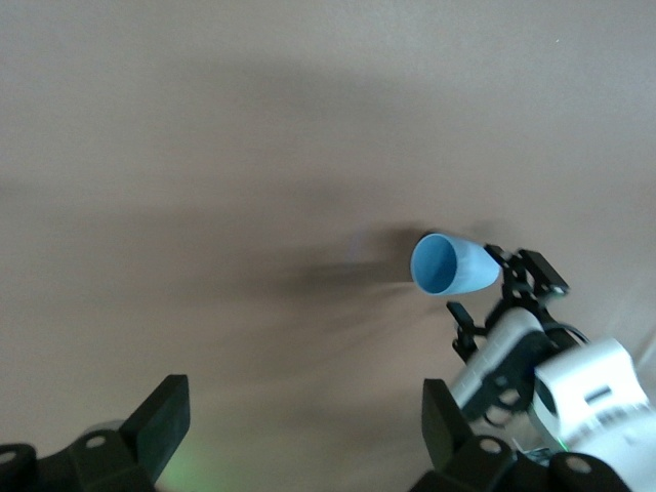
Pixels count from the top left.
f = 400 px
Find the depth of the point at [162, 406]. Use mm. 128 millimeters
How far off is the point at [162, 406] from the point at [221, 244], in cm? 31.3 centimeters
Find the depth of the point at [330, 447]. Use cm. 67.8 centimeters
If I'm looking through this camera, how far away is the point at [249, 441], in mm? 593 millimeters
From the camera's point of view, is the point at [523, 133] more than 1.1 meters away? No
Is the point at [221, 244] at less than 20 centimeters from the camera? No
